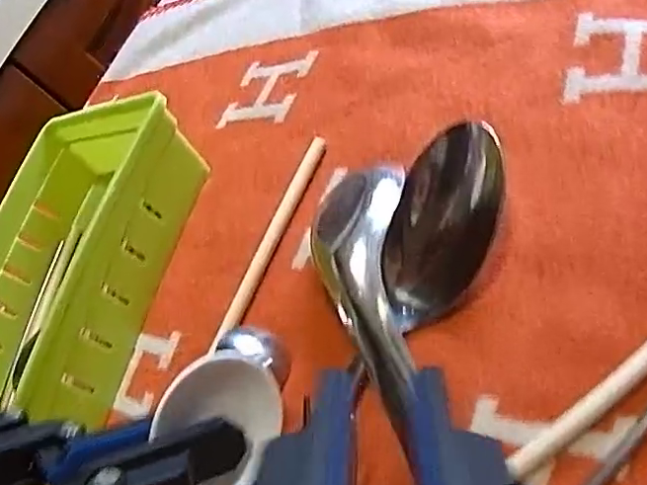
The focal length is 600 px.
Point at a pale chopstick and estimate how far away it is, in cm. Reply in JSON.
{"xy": [317, 147], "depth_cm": 24.5}
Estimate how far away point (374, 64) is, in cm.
26.1
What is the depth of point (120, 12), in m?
0.532
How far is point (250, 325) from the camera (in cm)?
21.8
